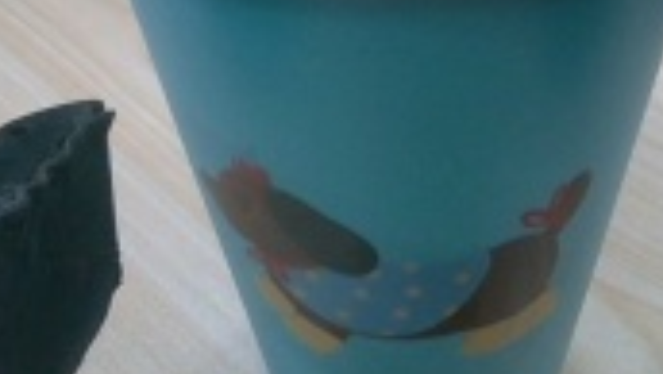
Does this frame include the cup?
yep
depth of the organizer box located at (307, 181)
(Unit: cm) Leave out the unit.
not in view
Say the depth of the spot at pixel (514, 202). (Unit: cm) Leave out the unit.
10.6
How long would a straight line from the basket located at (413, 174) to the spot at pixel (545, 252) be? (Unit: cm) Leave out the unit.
not in the image
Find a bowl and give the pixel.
not in view
